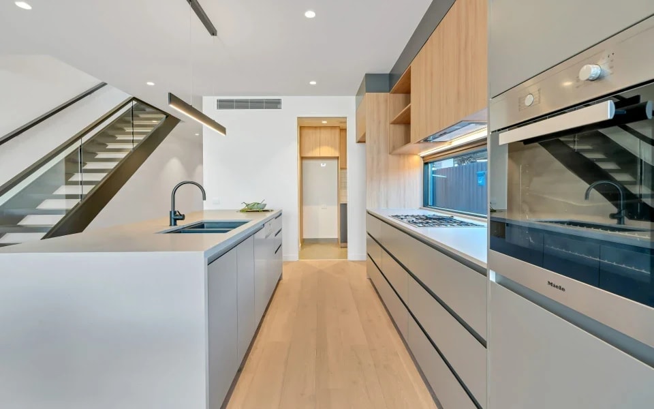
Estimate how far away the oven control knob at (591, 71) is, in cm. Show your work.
Endpoints: (578, 72), (602, 72)
Actual size: about 5.3 cm
Size in the image = 602 - 578 = 24 px
Focal length: about 280 px
Depth = focal length * actual size / size in the image = 280 * 5.3 / 24 = 61.8 cm
